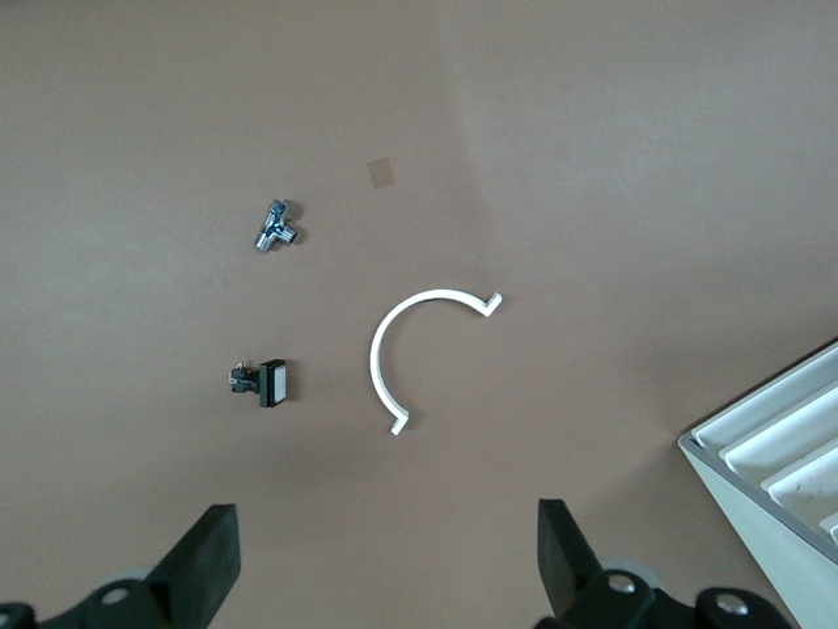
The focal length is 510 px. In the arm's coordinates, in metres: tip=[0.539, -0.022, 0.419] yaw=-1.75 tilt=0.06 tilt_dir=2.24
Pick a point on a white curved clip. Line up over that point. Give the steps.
White curved clip: pixel (485, 307)
Where the gripper would land: (429, 325)
Offset right in the image ≈ 0.062 m
Offset up in the image ≈ 0.021 m
Image right, in the arm's axes = (cos(yaw), sin(yaw)) = (cos(-1.75), sin(-1.75)) = (-0.178, -0.984)
Image up, in the arm's axes = (-sin(yaw), cos(yaw)) = (0.984, -0.178)
Move = offset right × image right + offset up × image up = 0.062 × (-0.178, -0.984) + 0.021 × (0.984, -0.178) = (0.010, -0.065) m
New position = tip + move = (0.539, -0.022) + (0.010, -0.065) = (0.549, -0.087) m
Length of the move = √(0.010² + (-0.065)²) = 0.066 m
Lined up before moving (within 0.02 m)? 0.066 ≥ 0.02, so no
